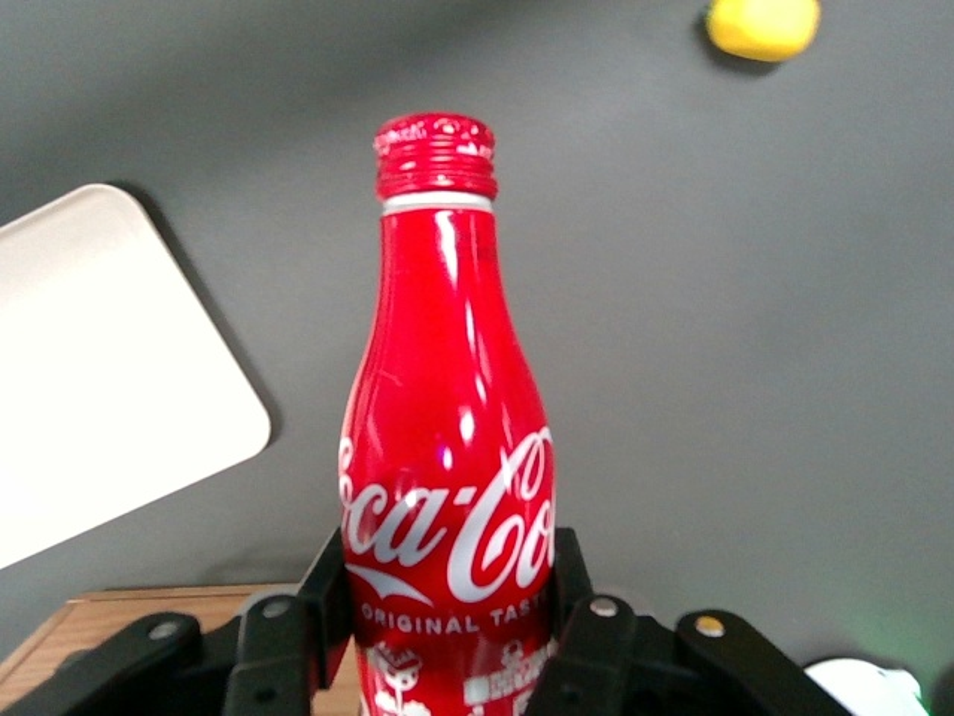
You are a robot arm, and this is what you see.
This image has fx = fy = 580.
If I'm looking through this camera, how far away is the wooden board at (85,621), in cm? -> Approximately 53.4 cm.
